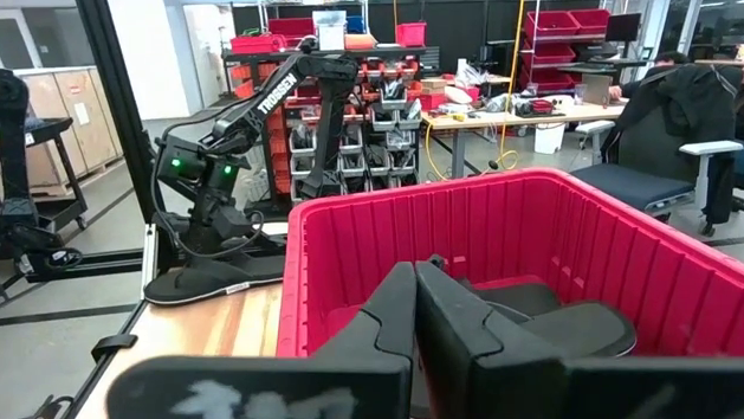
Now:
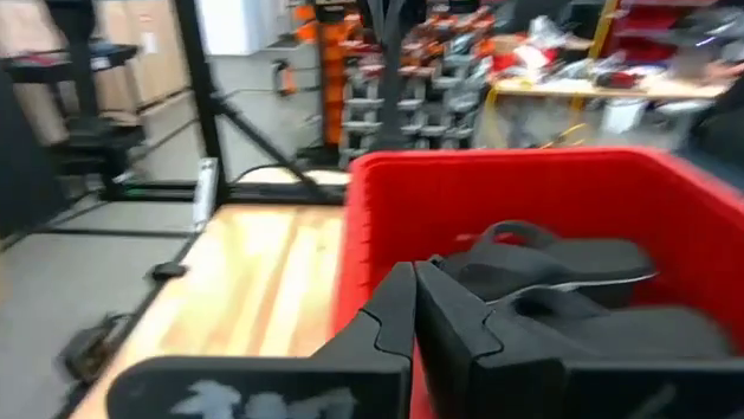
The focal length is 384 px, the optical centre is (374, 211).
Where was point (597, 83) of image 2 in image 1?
[519, 113]
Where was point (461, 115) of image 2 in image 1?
[403, 153]
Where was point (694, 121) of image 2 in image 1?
[606, 138]
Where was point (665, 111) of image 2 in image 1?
[583, 131]
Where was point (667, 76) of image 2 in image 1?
[577, 101]
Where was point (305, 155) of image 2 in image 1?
[256, 209]
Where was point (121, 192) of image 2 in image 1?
[59, 270]
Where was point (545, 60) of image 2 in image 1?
[471, 97]
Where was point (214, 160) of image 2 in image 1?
[157, 225]
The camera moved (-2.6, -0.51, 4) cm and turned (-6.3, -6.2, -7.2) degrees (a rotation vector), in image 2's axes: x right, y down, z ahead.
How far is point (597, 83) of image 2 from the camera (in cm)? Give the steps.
In image 1: (519, 113)
Lens distortion: small
Without the rotation = (519, 113) rotated by (6.3, 6.2, 7.2) degrees = (590, 84)
Disparity in x = 590 - 597 = -7 px, too small to triangulate
Depth ~ 229.4 cm
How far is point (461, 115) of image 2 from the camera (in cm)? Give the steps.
In image 1: (403, 153)
Lens distortion: small
Without the rotation = (403, 153) rotated by (6.3, 6.2, 7.2) degrees = (456, 115)
Disparity in x = 456 - 461 = -5 px, too small to triangulate
Depth ~ 241.4 cm
